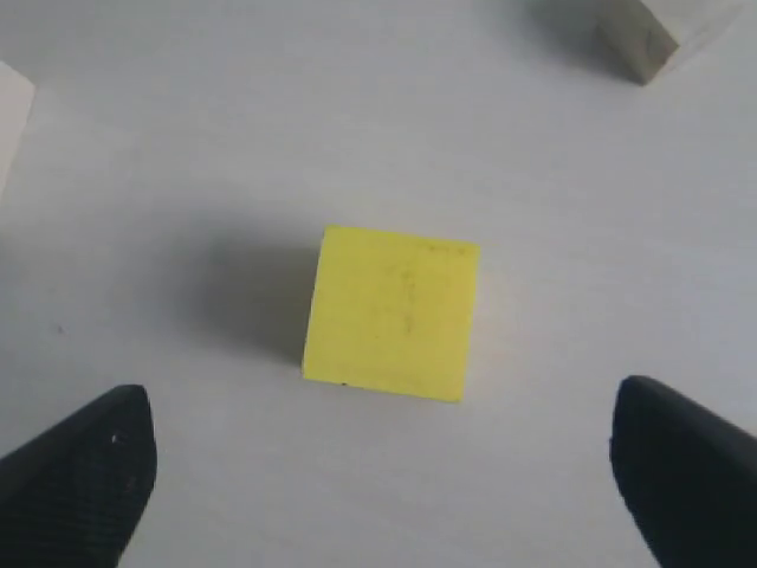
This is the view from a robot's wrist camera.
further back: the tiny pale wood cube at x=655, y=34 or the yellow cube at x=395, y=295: The tiny pale wood cube
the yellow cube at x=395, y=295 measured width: 6.0 centimeters
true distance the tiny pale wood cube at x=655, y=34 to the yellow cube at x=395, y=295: 16.7 centimeters
